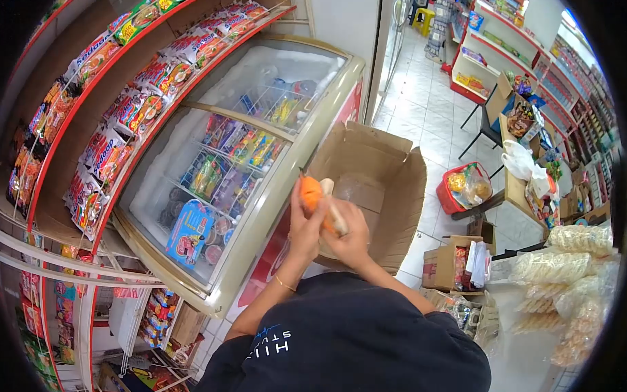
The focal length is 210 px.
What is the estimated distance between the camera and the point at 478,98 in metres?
1.67

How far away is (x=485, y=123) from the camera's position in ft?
3.76

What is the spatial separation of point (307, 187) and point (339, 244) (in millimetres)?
115

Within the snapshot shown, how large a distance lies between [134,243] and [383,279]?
2.366 ft

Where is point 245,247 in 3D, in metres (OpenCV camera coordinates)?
(-0.182, 0.136, 0.527)

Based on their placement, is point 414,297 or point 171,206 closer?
point 414,297

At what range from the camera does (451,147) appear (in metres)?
1.50

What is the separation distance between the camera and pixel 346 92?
2.697 ft

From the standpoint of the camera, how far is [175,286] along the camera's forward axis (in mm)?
489

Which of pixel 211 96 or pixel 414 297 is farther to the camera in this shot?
pixel 211 96

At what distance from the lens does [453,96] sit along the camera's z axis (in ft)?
5.86

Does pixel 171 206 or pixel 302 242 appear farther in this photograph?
pixel 171 206

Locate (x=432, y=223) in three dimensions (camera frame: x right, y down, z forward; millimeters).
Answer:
(862, 195, 1325)

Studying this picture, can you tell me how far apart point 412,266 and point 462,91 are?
2.06m

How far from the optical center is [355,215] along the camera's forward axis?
0.38 m

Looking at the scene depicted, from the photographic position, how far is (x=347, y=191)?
931 millimetres

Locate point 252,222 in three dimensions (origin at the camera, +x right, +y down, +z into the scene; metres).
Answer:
(-0.163, 0.070, 0.541)

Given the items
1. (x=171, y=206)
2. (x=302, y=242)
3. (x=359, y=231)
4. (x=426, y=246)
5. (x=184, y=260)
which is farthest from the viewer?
(x=426, y=246)

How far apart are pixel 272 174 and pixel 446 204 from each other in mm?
1222

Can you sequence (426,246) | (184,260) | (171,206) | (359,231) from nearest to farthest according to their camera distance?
(359,231), (184,260), (171,206), (426,246)

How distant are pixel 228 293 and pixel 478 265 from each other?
1.13 metres

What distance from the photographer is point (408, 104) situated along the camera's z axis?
1726mm

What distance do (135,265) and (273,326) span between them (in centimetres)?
91.9
